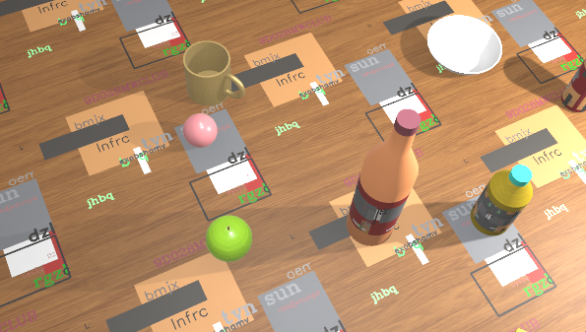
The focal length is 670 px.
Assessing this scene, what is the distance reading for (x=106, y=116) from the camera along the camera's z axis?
115.4cm

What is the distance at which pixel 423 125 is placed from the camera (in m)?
1.18

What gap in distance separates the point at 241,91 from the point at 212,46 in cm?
9.6

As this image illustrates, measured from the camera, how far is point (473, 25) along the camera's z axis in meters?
1.28

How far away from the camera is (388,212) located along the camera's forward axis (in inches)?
37.69

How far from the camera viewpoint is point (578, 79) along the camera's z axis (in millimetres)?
1162

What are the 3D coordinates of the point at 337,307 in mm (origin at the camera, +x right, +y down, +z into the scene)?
(67, 214, 1005)

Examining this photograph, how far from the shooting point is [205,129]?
109.2 centimetres

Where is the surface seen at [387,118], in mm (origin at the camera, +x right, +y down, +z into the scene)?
(168, -84, 1187)

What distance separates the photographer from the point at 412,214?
1.09 meters

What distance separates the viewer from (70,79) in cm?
118.9

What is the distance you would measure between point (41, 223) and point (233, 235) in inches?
12.28

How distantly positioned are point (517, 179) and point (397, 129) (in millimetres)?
250

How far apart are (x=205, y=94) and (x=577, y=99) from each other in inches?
25.78

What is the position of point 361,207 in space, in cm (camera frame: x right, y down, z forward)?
(10.1, 6.0, 97.4)

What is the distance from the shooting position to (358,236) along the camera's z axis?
1.05 metres
